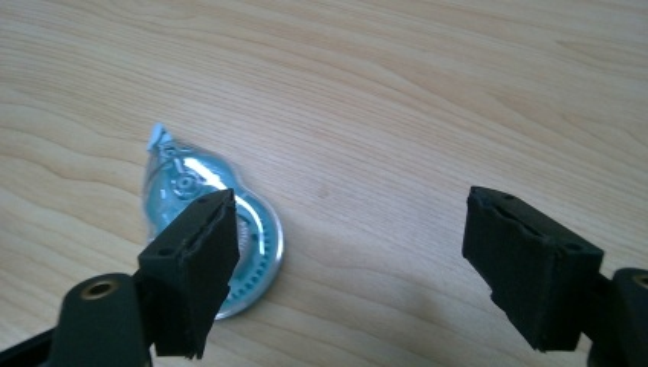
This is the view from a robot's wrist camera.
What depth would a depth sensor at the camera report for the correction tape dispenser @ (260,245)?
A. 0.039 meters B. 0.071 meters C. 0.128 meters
C
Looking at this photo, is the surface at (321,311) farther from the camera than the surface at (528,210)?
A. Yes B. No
A
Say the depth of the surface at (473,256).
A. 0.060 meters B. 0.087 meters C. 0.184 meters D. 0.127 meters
B
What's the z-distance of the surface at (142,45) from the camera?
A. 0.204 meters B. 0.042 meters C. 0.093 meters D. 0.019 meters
A
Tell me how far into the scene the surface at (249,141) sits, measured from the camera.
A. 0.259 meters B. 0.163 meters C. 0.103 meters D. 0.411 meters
B
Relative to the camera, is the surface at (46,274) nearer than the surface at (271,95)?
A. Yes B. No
A
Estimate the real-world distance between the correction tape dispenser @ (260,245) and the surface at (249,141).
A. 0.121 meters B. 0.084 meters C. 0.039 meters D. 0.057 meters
D
